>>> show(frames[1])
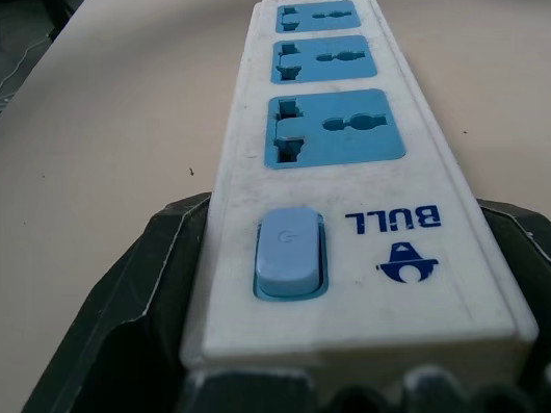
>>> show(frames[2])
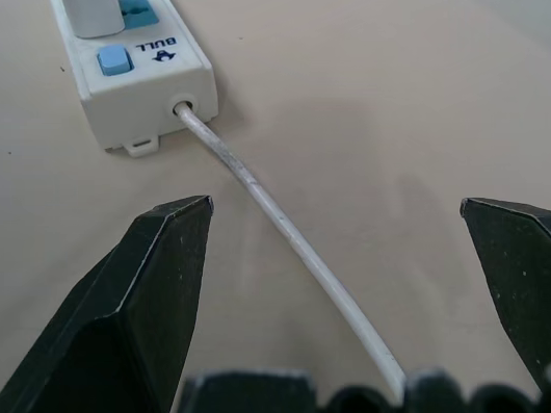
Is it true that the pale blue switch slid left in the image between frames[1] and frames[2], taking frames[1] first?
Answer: yes
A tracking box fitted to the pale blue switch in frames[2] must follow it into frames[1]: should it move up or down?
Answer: down
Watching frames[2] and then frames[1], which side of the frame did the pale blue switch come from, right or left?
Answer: left
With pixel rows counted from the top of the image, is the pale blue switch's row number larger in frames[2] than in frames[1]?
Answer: no
